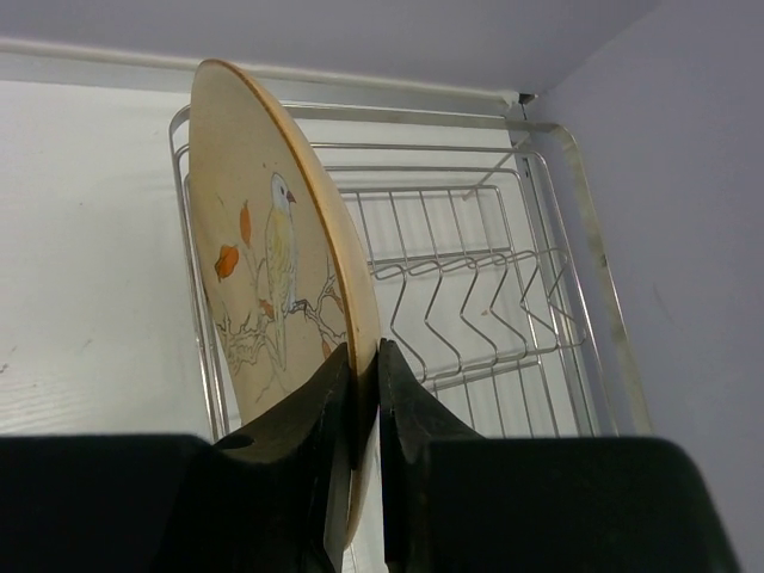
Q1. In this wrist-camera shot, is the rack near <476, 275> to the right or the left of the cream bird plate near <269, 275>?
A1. right

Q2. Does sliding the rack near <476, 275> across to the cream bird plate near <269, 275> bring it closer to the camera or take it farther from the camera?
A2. closer

